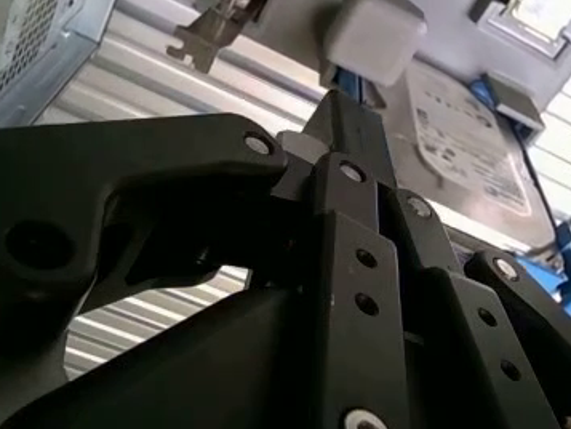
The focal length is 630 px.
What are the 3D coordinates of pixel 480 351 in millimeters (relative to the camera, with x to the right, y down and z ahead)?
(26, 18, 84)

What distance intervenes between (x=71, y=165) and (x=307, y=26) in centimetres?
29.1

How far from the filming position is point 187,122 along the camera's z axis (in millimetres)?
107

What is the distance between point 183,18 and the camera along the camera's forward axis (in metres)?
0.362

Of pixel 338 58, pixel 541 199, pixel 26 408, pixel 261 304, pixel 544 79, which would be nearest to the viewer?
pixel 26 408

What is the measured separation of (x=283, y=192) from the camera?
0.112 m

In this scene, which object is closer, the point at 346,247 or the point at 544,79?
the point at 346,247

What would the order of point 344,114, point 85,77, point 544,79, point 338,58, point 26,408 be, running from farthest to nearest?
point 85,77, point 544,79, point 338,58, point 344,114, point 26,408

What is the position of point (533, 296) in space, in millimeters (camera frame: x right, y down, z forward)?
(44, 15, 112)

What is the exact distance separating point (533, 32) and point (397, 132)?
0.126 meters

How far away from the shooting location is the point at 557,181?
1.362 ft

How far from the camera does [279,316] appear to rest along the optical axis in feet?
0.280

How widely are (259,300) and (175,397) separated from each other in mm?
22

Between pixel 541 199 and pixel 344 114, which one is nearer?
pixel 344 114

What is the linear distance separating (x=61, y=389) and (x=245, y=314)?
0.025m

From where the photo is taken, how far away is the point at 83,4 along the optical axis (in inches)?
13.72

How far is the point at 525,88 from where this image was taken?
36.7cm

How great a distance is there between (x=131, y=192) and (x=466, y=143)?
0.797 feet

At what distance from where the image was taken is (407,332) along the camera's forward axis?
0.335 feet

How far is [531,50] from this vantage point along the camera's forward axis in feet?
1.138

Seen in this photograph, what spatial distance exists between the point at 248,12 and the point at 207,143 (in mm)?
202

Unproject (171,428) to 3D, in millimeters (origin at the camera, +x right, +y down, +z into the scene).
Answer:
(-11, 21, 64)

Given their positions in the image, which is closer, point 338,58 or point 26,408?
point 26,408
